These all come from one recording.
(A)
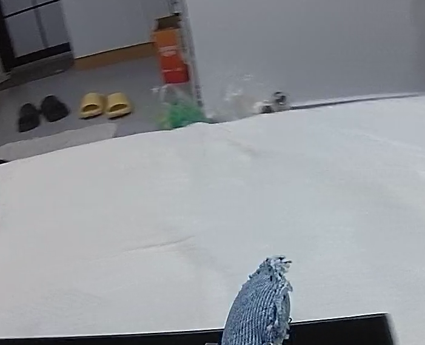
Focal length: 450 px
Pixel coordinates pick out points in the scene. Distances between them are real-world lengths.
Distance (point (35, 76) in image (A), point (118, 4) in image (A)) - 78 cm
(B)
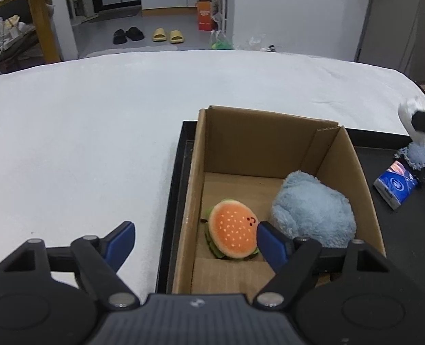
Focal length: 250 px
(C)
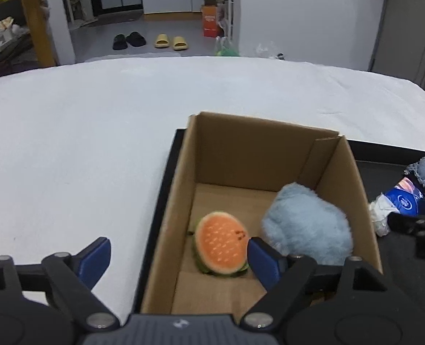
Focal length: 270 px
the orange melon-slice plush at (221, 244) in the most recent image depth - 23 cm
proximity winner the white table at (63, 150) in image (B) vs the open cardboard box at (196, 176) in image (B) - The open cardboard box
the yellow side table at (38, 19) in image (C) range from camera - 81 cm
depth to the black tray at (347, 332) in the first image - 23 cm
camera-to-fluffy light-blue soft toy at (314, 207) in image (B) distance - 20 cm
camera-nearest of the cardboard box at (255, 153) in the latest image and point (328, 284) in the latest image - Point (328, 284) in the latest image
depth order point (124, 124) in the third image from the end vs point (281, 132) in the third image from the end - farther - Point (124, 124) in the third image from the end
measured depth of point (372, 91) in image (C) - 54 cm
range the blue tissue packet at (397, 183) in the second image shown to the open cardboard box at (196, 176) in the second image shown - 29 cm
